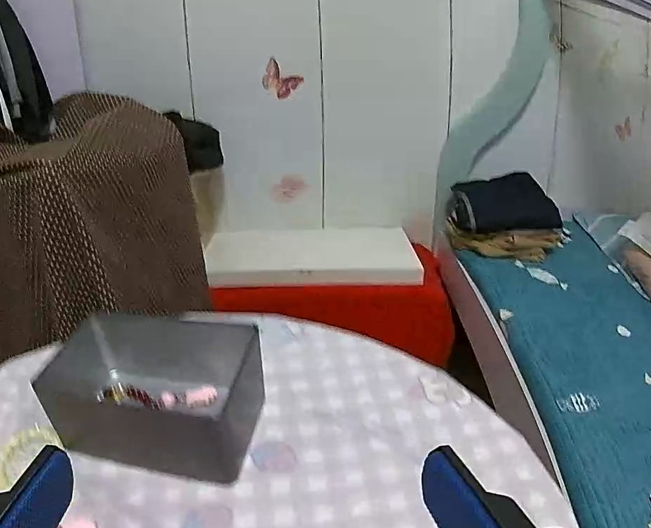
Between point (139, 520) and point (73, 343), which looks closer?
point (139, 520)

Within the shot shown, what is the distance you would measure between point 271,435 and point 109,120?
2.464 feet

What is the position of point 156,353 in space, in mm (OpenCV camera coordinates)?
(-134, 70, 325)

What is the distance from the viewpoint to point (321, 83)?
1.253 meters

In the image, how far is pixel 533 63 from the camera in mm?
1188

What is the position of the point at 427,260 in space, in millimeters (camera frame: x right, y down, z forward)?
(327, -17, 1386)

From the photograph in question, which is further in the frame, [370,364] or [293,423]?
[370,364]

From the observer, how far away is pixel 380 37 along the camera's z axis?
1.190m

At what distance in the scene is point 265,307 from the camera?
1173 millimetres

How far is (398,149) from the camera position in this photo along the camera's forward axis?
4.422ft

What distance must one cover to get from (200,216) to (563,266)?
3.678ft

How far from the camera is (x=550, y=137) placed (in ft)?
4.292

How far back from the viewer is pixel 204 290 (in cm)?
111.6

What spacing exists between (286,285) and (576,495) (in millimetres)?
882

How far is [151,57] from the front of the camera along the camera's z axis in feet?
3.849

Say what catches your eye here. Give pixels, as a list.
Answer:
- dark red bead bracelet (134, 397)
- blue mattress (636, 377)

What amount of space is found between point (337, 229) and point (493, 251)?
0.519 metres

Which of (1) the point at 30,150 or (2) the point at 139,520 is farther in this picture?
(1) the point at 30,150
